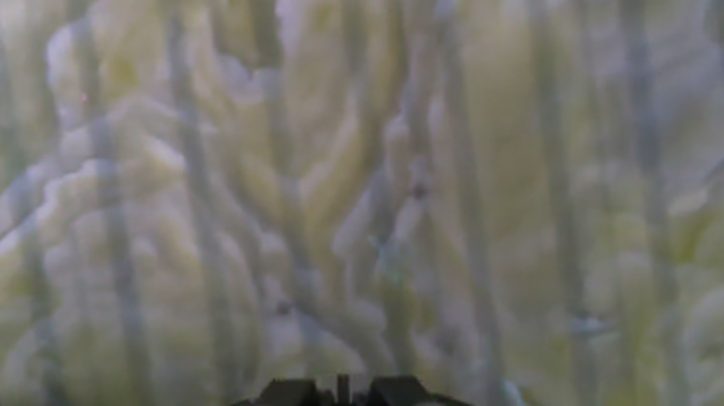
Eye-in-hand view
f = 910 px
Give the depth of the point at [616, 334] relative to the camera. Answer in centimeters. About 41.1 centimeters.
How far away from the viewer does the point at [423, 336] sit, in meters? Somewhere near 0.414 meters.
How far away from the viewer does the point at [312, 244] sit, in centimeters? Approximately 40.9 centimeters.
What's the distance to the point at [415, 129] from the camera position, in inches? Roughly 15.7 inches from the viewpoint.
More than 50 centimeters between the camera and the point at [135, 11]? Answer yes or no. No
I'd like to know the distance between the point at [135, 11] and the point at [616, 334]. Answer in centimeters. Straight line: 25.7 centimeters.
